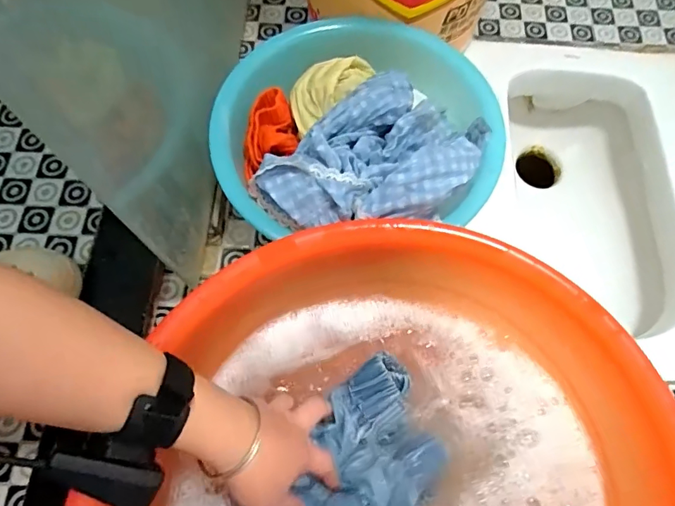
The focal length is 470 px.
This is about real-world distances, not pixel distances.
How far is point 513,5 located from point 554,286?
22.18 inches

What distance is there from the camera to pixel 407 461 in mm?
422

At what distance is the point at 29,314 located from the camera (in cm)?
25.7

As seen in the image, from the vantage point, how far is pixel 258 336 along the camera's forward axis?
1.558 feet

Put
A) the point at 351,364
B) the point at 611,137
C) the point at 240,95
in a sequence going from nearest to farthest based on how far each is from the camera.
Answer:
the point at 351,364 < the point at 240,95 < the point at 611,137

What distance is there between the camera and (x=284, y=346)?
482 mm

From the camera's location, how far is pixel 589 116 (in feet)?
2.504

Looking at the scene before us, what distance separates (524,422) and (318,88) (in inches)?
15.92

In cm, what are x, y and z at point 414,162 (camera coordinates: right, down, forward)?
(7.0, -8.0, 41.5)

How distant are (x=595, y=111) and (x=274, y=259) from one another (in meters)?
0.640

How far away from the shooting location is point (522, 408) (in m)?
0.447

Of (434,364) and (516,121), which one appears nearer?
(434,364)

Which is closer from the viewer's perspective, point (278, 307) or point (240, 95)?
point (278, 307)

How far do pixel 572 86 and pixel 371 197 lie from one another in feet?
1.628

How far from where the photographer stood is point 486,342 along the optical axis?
1.601ft

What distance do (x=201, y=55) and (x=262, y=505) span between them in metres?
0.600

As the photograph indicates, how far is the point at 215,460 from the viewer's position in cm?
32.4

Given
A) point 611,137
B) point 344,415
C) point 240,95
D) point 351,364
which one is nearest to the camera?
point 344,415

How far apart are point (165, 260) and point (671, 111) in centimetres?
73.2

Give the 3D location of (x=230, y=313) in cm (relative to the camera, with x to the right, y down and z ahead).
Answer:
(-9.3, 5.3, 41.8)

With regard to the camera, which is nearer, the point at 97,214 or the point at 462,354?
the point at 462,354

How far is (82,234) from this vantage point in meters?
0.567

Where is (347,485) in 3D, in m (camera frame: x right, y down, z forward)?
(0.010, 0.216, 0.436)
